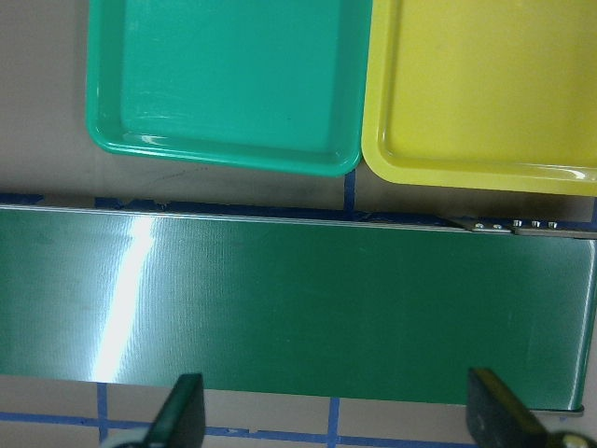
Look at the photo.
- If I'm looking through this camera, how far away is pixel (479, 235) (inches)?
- I'd say 13.5 in.
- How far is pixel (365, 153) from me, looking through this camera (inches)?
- 14.9 in, roughly.
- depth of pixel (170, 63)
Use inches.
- Close to 15.7 in.
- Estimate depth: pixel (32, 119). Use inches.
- Looks like 16.3 in.
